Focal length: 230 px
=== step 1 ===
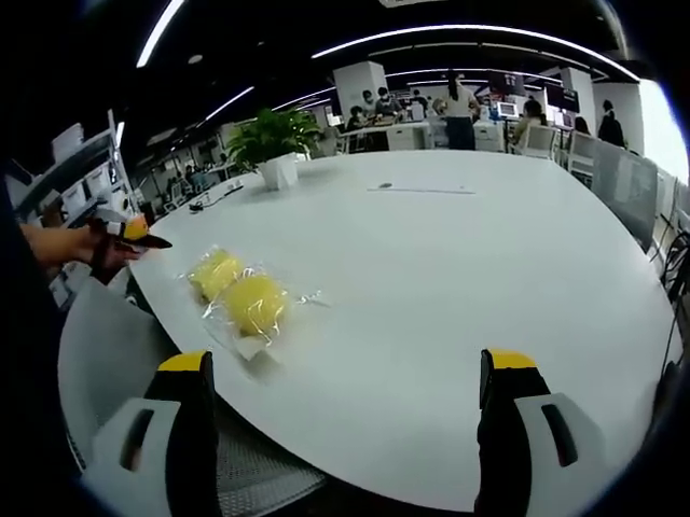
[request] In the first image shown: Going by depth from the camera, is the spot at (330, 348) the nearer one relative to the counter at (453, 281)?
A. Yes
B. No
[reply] A. Yes
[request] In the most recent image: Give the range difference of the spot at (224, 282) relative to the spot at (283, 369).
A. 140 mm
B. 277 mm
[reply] A. 140 mm
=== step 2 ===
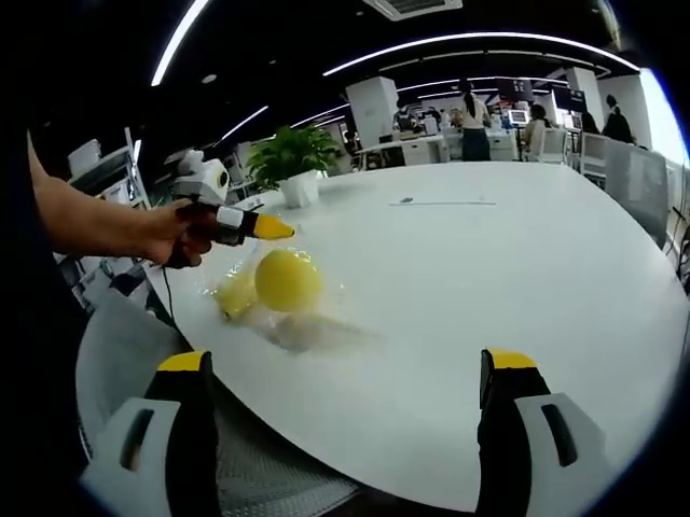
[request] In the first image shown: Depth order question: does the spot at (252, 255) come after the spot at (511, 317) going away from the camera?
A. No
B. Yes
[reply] B. Yes
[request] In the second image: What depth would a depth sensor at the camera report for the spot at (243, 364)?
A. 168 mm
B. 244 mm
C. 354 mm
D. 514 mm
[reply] B. 244 mm
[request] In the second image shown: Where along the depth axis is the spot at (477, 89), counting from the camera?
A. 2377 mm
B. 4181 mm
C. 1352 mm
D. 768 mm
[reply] B. 4181 mm
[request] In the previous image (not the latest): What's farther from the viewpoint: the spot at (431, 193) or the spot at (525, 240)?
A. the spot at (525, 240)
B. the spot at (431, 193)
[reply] B. the spot at (431, 193)
